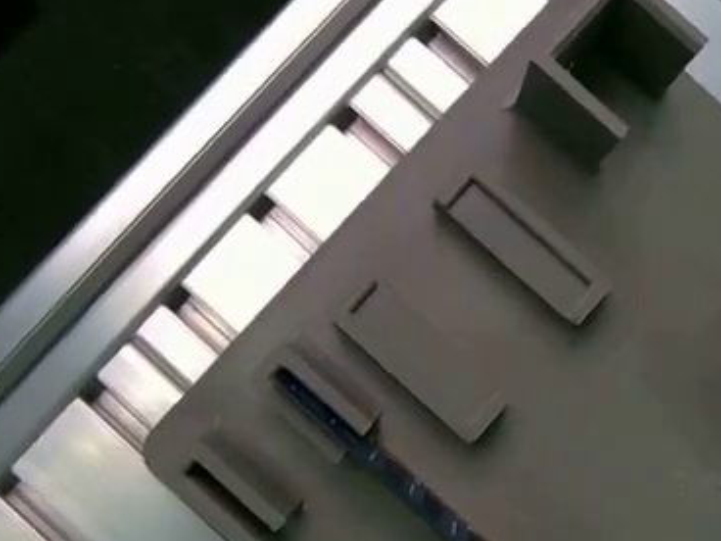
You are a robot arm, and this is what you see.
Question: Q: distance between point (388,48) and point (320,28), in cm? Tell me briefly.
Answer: Point (388,48) and point (320,28) are 2.3 centimeters apart.

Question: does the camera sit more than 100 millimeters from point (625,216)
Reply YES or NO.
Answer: YES

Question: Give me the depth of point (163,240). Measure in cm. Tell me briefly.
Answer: The depth of point (163,240) is 25.6 centimeters.

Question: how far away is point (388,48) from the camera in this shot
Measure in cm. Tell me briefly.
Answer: Point (388,48) appears at a camera distance of 25.9 centimeters.

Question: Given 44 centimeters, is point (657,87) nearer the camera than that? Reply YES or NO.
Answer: YES

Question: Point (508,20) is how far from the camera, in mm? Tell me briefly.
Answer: Along the camera's viewing axis, point (508,20) is 256 millimeters out.

